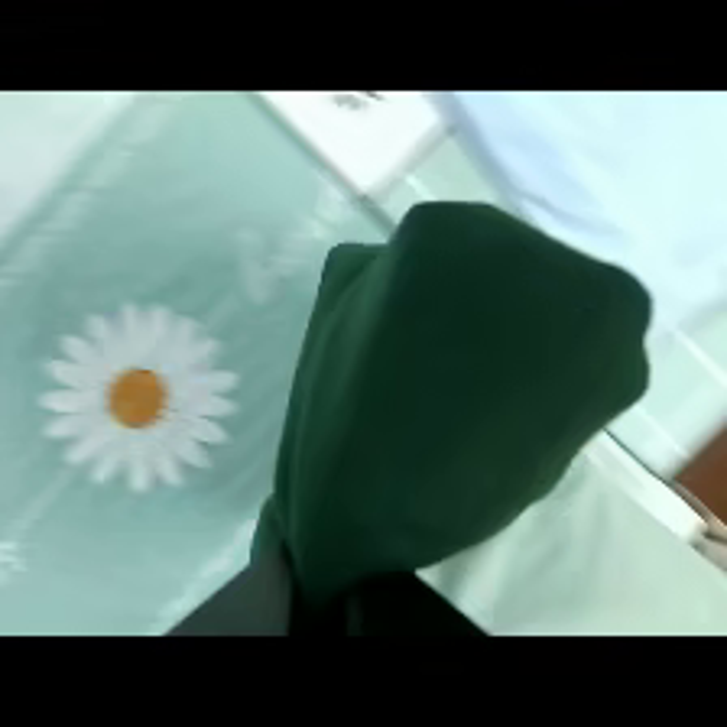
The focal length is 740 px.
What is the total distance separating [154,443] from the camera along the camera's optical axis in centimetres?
49.6

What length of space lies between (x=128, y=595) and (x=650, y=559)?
355mm

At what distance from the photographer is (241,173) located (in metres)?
0.478

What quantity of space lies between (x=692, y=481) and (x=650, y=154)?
216mm

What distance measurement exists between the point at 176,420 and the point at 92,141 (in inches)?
7.37

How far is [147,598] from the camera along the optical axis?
0.507 meters

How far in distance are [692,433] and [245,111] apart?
0.361 metres

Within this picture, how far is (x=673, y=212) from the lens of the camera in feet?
1.579

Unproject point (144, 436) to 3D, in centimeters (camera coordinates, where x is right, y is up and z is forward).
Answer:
(-11.4, -2.2, 49.5)

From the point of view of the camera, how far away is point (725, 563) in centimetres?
50.0

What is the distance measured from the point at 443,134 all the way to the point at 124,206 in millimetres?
209

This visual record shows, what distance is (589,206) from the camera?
481 millimetres

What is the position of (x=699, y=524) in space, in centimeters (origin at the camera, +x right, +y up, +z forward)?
(25.7, -8.1, 50.1)

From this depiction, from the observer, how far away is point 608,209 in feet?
1.578

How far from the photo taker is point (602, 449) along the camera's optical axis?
0.495 metres

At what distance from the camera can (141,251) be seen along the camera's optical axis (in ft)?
1.585

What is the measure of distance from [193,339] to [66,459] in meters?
0.117

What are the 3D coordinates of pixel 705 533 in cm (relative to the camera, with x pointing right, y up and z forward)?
(26.2, -8.7, 50.2)
